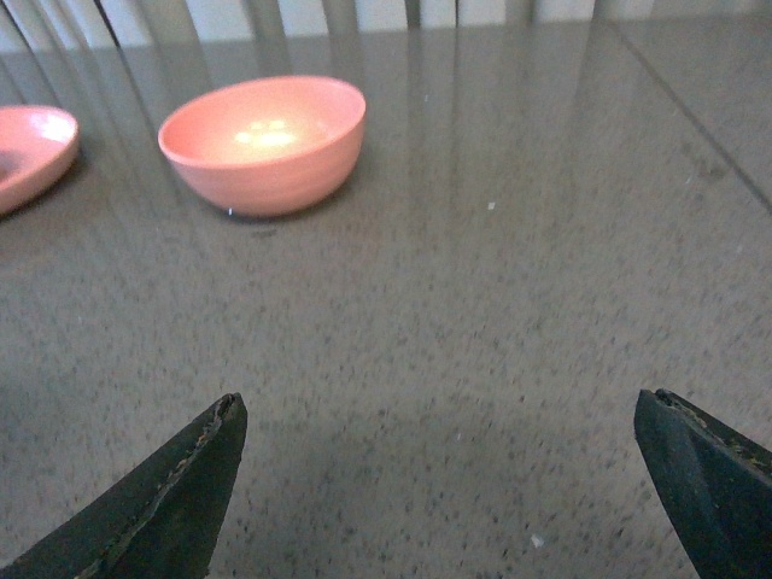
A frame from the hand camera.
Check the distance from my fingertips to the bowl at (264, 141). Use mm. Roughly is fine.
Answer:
around 324 mm
